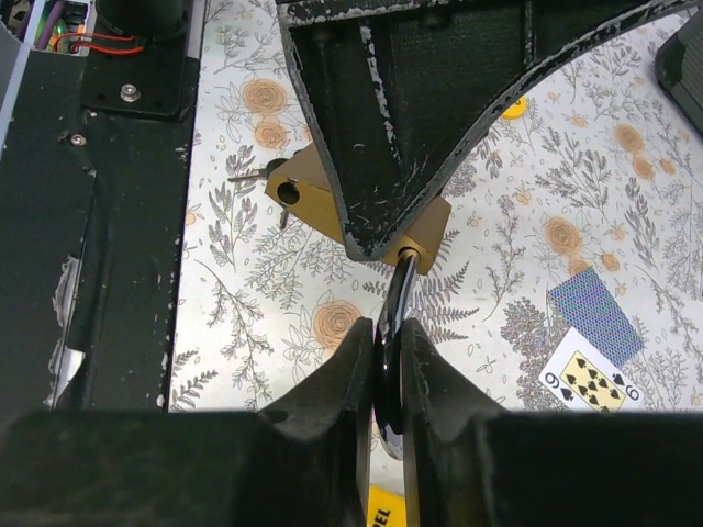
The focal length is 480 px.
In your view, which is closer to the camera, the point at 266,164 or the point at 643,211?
the point at 266,164

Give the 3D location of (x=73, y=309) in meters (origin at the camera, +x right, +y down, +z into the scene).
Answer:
(-0.182, 0.030, 0.325)

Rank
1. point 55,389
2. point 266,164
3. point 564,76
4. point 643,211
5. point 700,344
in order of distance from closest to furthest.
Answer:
1. point 55,389
2. point 266,164
3. point 700,344
4. point 643,211
5. point 564,76

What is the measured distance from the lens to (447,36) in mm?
121

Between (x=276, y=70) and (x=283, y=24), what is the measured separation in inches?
13.48

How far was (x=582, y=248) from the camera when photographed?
441 mm

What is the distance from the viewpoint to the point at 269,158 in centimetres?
40.3

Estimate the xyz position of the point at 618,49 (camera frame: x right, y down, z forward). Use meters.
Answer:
(0.343, -0.275, 0.582)

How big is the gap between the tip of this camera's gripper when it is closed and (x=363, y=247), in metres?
0.029

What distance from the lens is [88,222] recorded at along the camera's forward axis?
0.348 meters

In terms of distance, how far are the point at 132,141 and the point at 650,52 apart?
634 millimetres

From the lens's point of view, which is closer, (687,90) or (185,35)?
(185,35)

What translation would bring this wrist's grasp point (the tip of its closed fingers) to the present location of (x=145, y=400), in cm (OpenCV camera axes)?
(-14.2, 6.7, 16.4)

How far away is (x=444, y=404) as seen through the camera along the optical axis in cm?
7.8

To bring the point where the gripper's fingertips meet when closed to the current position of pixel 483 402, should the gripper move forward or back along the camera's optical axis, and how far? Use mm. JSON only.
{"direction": "back", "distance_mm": 69}

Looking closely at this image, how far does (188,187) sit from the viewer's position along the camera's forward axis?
0.377 meters

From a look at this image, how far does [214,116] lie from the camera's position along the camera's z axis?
40.8cm

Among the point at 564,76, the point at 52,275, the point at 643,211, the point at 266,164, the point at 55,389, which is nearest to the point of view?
the point at 55,389

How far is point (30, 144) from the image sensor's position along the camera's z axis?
1.181ft

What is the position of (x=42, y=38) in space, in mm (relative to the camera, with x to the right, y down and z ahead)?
(-246, -180, 400)

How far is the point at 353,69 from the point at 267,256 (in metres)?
0.249

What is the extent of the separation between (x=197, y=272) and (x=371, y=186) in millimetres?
236

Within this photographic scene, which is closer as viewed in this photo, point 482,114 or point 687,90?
point 482,114

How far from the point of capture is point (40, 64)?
1.274ft

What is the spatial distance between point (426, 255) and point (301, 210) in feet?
0.153

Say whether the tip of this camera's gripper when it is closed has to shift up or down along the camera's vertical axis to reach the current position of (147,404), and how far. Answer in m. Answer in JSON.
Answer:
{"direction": "down", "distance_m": 0.070}

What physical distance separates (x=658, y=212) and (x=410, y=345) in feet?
1.613
